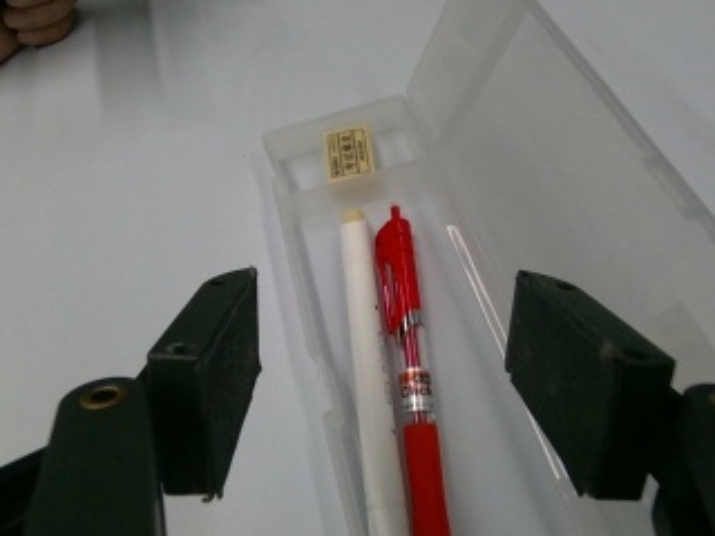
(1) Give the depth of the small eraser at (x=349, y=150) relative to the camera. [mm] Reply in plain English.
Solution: The range from the camera to the small eraser at (x=349, y=150) is 227mm.
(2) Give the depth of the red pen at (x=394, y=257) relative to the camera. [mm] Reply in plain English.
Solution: The range from the camera to the red pen at (x=394, y=257) is 197mm.
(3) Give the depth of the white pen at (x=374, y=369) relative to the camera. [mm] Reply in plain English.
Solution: The range from the camera to the white pen at (x=374, y=369) is 177mm.
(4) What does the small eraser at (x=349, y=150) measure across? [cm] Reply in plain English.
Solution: A grasp on the small eraser at (x=349, y=150) requires a jaw opening of about 2.1cm.
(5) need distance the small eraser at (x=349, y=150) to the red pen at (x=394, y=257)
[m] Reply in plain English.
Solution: The small eraser at (x=349, y=150) and the red pen at (x=394, y=257) are 0.061m apart.
